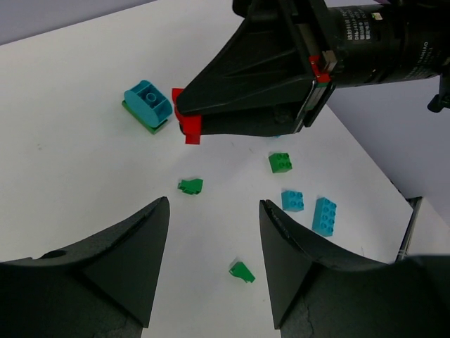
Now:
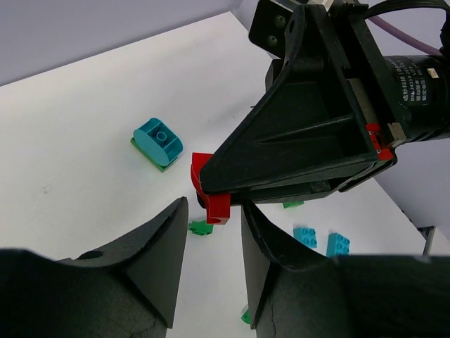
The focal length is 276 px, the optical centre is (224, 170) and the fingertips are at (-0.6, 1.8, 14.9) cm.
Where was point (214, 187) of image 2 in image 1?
[187, 109]
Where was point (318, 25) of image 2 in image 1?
out of view
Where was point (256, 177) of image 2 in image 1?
[220, 100]
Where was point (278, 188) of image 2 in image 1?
[239, 113]
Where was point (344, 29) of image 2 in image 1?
out of view
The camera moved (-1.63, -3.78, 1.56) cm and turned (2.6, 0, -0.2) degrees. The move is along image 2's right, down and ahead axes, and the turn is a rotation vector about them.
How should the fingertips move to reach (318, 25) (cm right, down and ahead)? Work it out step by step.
In image 1: out of view, so can't triangulate
Depth by eye: about 14.7 cm
Right of the camera = (x - centre x) * depth / focal length = (318 - 224) * 14.7 / 276 = 5.0 cm
Down from the camera = (y - centre y) * depth / focal length = (25 - 170) * 14.7 / 276 = -7.7 cm
From the fingertips = (right, down, depth) - fingertips = (5.0, -7.7, 14.7) - (-0.6, 1.8, 14.9) = (5.6, -9.5, -0.2) cm
Is that point where the fingertips would close? no
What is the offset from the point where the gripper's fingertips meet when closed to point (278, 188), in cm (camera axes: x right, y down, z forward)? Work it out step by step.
In image 1: (239, 113)
Lens distortion: small
Without the rotation = (239, 113) rotated by (-2.6, 0, 0.2) degrees = (239, 126)
Disparity in y = 126 - 188 = -62 px
Pixels from centre = 126 - 170 = -44 px
Depth = (focal length * move down - pixels from centre * move ahead) / disparity = (276 * (-3.78) - (-44) * 1.56) / (-62) = (-1043.28 - (-68.64)) / (-62) = -974.64 / (-62) = 15.7 cm
Right of the camera = (x - centre x) * depth / focal length = (278 - 224) * 15.7 / 276 = 3.1 cm
Down from the camera = (y - centre y) * depth / focal length = (188 - 170) * 15.7 / 276 = 1.0 cm
From the fingertips = (right, down, depth) - fingertips = (3.1, 1.0, 15.7) - (-0.6, 1.8, 14.9) = (3.7, -0.8, 0.8) cm
Is that point where the fingertips would close? maybe
